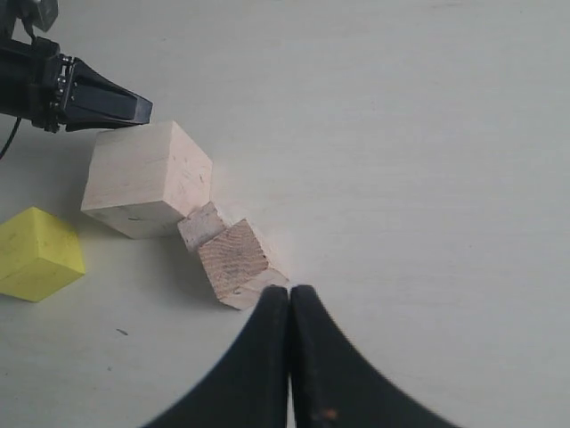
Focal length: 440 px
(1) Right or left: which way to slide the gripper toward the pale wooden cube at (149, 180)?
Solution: left
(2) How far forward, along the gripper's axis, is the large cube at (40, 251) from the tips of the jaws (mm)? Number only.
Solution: 259
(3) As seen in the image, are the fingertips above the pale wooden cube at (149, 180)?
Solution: no
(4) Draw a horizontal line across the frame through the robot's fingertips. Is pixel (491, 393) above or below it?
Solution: below
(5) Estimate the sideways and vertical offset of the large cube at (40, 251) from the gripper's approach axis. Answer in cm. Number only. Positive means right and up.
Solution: -21.8, -11.3
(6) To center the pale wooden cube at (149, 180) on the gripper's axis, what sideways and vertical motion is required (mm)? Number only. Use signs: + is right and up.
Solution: -111, -42
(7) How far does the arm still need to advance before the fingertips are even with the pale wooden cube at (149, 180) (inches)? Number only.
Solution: 9.9
